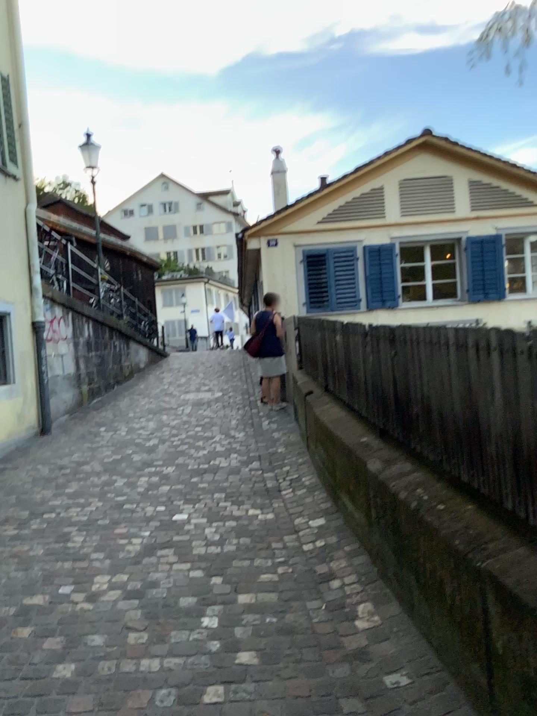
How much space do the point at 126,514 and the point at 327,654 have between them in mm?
2172

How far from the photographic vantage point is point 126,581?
3.13m

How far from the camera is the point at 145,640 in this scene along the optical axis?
2566 mm

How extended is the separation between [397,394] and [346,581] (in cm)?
98

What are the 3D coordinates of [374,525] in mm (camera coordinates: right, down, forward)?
(556, 909, 3066)

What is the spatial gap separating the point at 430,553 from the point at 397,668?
18.8 inches

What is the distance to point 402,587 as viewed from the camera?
102 inches

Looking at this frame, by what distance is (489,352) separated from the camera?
6.22 feet

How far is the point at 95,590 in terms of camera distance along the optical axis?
3051 mm

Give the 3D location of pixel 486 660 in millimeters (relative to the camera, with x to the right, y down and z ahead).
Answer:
(671, 947, 1812)

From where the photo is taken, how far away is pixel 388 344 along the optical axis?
2.99m

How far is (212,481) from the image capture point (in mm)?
4906

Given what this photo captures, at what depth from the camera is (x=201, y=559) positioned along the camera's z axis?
338 cm

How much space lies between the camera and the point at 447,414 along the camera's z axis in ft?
7.57

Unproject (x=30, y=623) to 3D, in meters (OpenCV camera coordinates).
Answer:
(-1.09, 1.26, 2.73)
